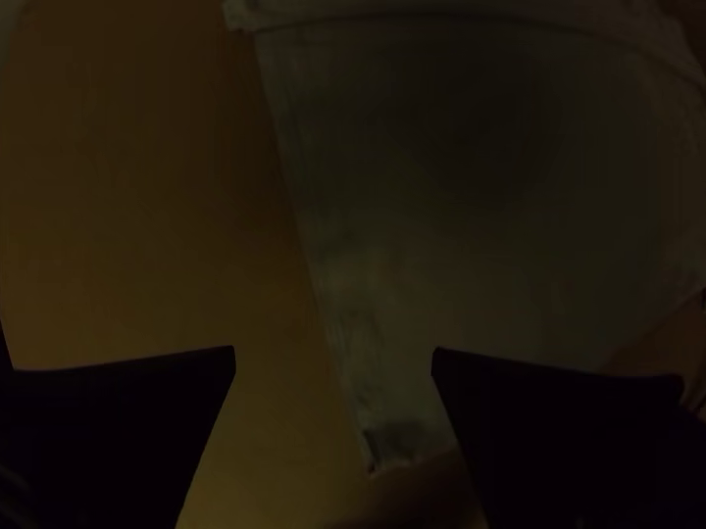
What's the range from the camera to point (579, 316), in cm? ~20.4 cm
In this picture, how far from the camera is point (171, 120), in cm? ~18.4 cm
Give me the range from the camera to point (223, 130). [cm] ~18.7 cm
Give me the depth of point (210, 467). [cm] ~17.6 cm
